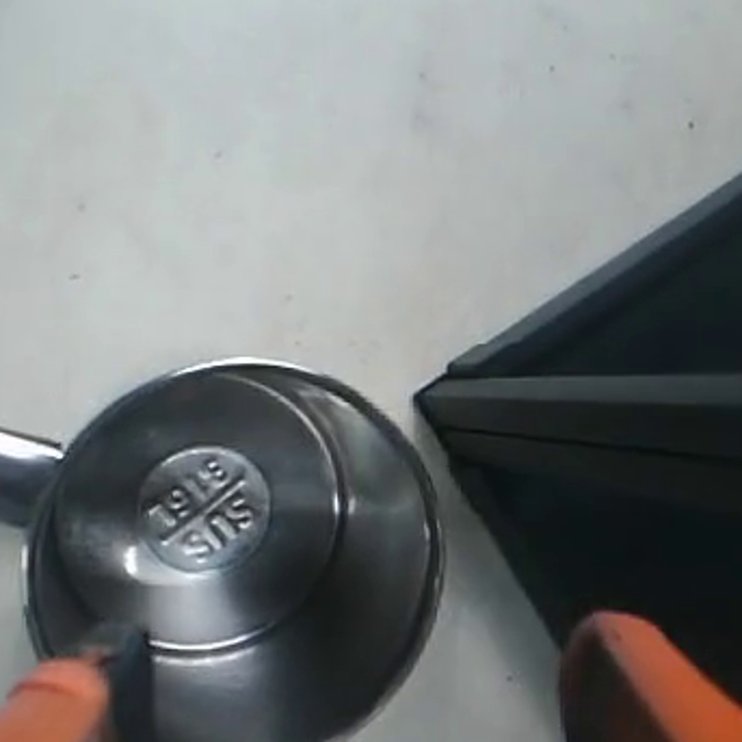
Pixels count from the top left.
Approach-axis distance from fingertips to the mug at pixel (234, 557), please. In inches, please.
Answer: Roughly 5.8 in
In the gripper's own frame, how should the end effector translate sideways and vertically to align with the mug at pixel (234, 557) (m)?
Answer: 0.036 m left, 0.062 m down
